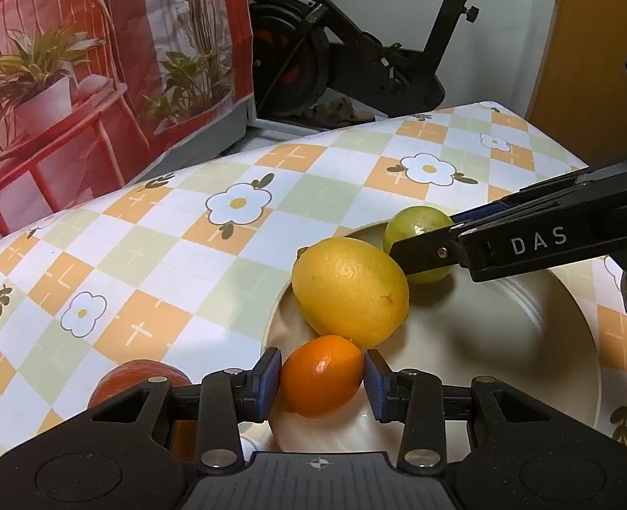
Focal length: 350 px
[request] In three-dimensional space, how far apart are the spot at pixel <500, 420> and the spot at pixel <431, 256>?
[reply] roughly 4.2 inches
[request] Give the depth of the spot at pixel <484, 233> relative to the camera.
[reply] About 4.4 inches from the camera.
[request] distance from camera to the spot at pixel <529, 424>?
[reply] I'd say 2.4 inches.
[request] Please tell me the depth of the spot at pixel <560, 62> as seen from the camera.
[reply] 19.3 inches, roughly.
